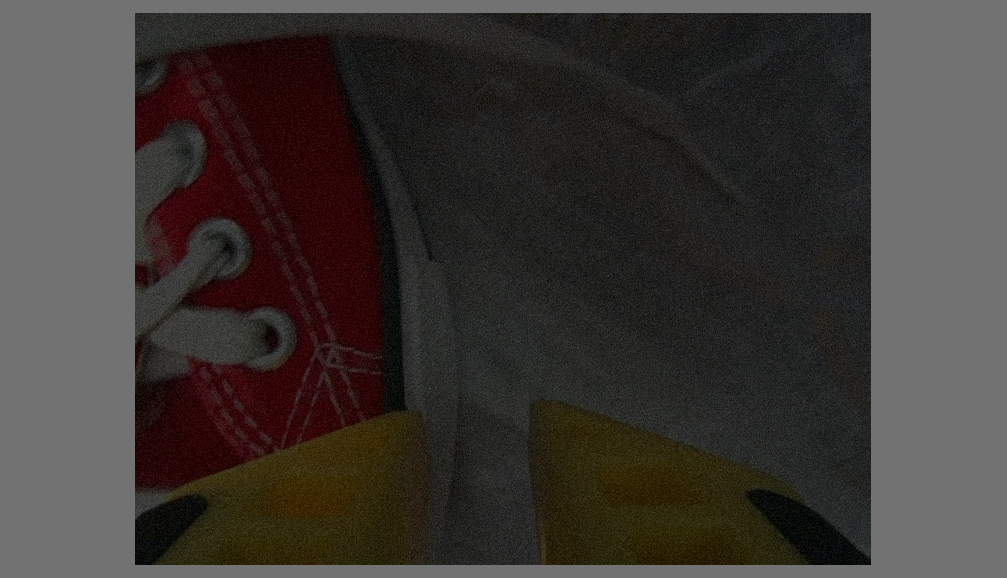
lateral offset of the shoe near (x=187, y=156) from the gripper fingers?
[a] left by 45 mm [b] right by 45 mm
[a] left by 45 mm
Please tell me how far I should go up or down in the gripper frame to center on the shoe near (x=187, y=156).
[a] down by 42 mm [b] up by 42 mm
[b] up by 42 mm
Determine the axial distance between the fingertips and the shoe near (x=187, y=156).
16 mm.
